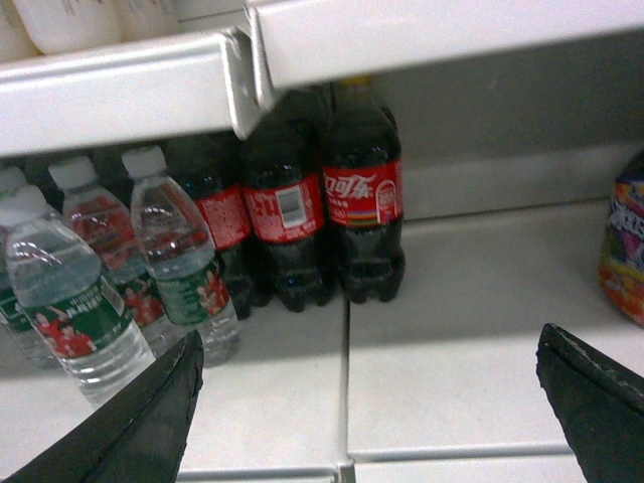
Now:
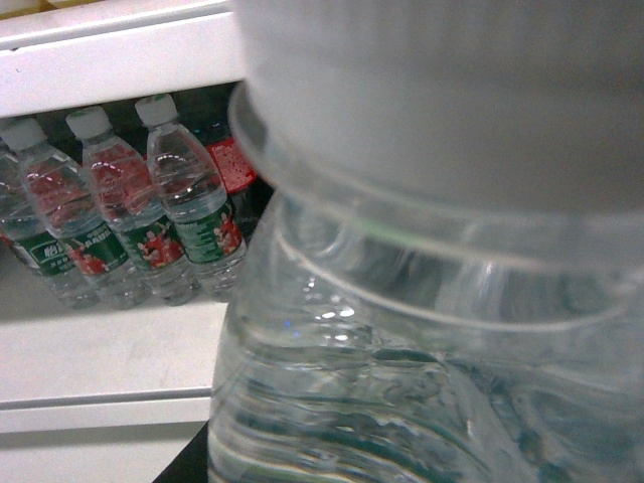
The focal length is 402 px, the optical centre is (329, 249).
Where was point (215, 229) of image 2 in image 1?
[199, 289]
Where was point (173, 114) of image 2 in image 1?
[161, 166]
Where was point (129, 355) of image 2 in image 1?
hidden
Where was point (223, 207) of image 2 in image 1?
[210, 265]
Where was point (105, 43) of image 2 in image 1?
[70, 88]
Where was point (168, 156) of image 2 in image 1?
[153, 210]
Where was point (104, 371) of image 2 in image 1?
hidden
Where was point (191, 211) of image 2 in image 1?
[175, 268]
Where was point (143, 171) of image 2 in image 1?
[126, 225]
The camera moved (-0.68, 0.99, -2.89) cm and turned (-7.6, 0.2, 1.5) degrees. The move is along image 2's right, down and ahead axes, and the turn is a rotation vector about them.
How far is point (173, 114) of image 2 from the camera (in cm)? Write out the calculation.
In image 1: (161, 166)
Lens distortion: small
With the camera's turn undone = (161, 166) rotated by (7.6, -0.2, -1.5) degrees = (150, 113)
Shift in x = 150 - 173 = -23 px
Pixels from centre = 150 - 329 = -179 px
Depth = (focal length * move right - pixels from centre * move ahead) / shift = (402 * (-0.68) - (-179) * (-2.89)) / (-23) = (-273.36 - 517.31) / (-23) = -790.67 / (-23) = 34.4 cm
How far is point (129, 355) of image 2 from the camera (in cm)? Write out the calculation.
In image 1: hidden, so can't triangulate
Depth by eye ~ 42.7 cm
